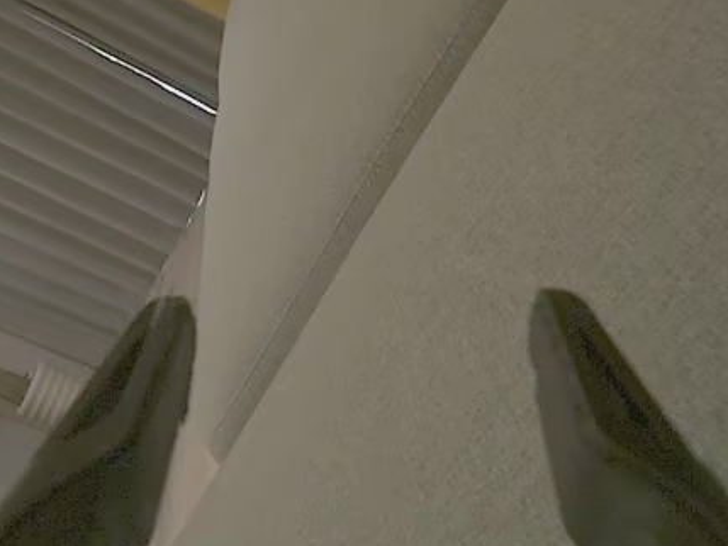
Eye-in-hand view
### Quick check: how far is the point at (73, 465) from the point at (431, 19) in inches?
24.4

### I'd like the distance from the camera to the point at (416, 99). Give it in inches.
25.2

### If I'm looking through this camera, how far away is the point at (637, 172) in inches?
9.8

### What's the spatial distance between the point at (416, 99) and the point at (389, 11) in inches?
5.3

